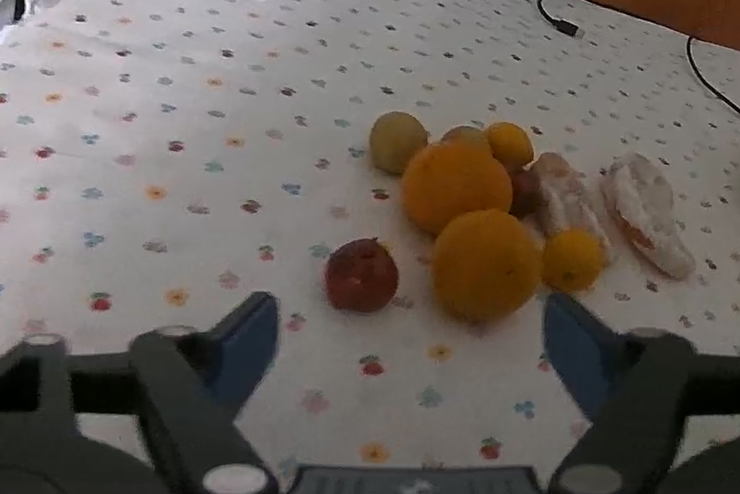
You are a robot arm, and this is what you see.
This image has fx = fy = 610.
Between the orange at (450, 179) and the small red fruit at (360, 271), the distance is 5 cm.
